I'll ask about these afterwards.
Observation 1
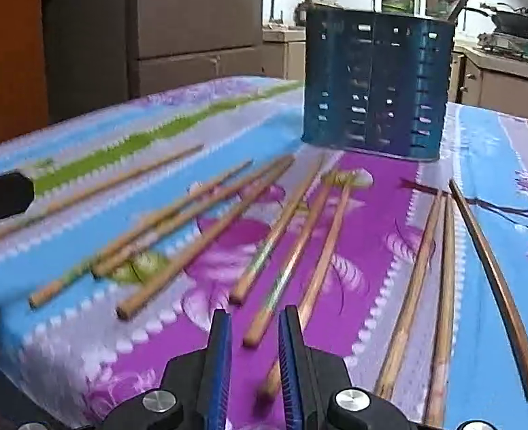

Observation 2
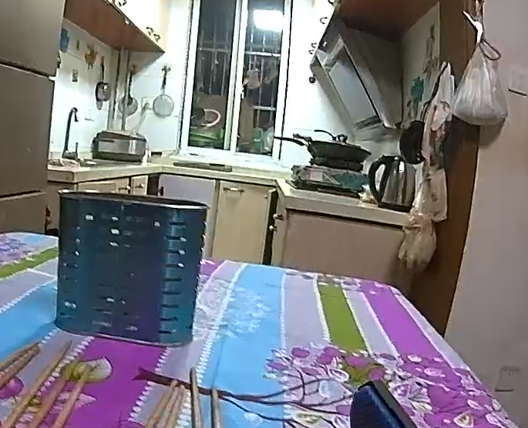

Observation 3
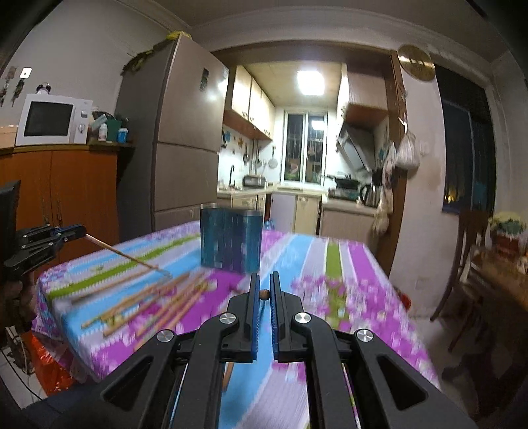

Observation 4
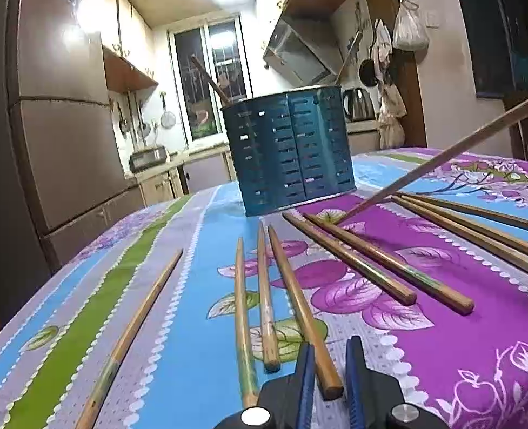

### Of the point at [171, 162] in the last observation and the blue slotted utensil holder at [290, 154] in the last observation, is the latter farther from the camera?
no

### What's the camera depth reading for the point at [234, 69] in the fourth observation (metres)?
~3.468 m

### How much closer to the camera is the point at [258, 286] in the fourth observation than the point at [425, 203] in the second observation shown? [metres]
1.317 m

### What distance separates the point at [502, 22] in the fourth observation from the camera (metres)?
~1.395 m

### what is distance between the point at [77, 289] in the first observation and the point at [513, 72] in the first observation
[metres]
~1.643 m

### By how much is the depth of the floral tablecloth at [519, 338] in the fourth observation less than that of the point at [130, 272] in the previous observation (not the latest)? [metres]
0.286 m

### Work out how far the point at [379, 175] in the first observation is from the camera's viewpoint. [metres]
~0.352 m

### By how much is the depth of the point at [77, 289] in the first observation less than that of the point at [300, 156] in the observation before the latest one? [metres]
3.303 m

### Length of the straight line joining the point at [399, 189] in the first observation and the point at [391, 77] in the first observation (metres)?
~0.120 m

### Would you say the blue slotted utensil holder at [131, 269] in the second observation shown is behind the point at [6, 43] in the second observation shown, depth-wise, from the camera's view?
no

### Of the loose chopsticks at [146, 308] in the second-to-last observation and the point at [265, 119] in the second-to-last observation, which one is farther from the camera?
the point at [265, 119] in the second-to-last observation

